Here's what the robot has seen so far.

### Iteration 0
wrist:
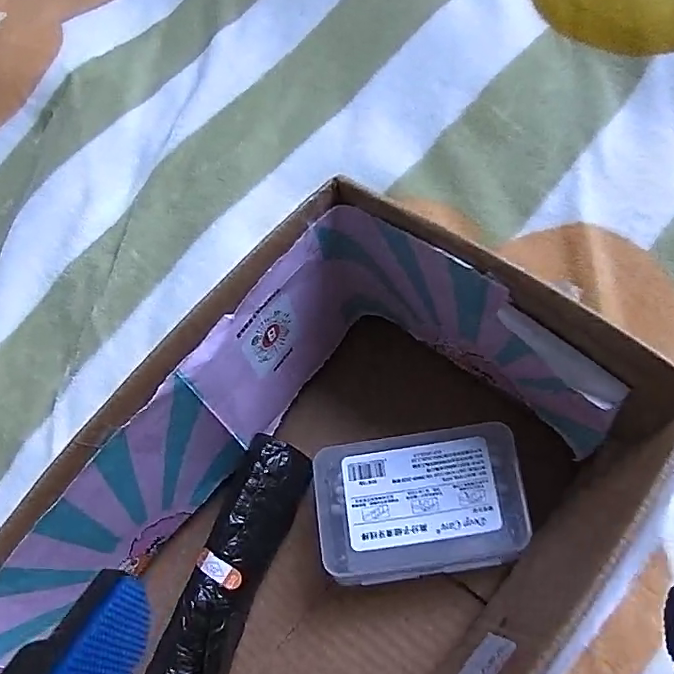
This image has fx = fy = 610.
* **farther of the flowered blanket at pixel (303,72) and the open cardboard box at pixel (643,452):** The flowered blanket

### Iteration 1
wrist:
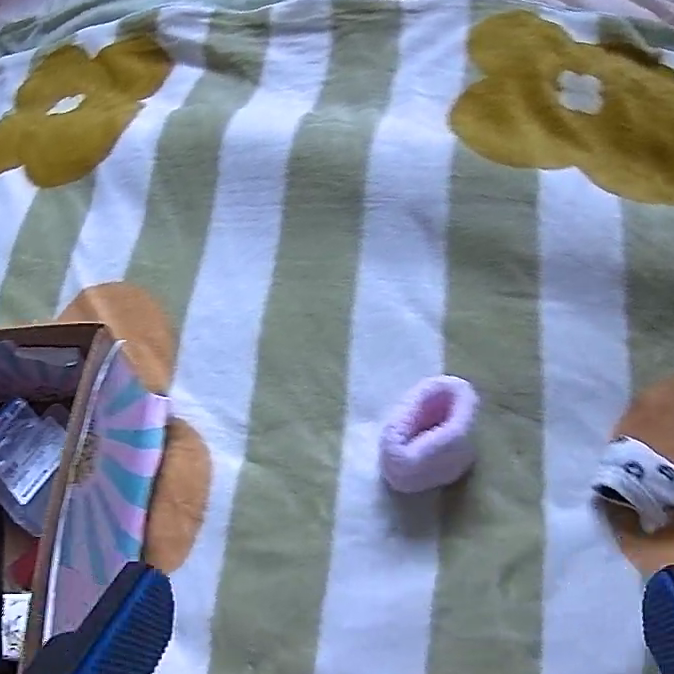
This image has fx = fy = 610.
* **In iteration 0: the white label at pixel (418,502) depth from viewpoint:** 247 millimetres
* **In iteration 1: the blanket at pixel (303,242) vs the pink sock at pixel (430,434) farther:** The blanket
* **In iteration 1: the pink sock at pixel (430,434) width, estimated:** 56 millimetres
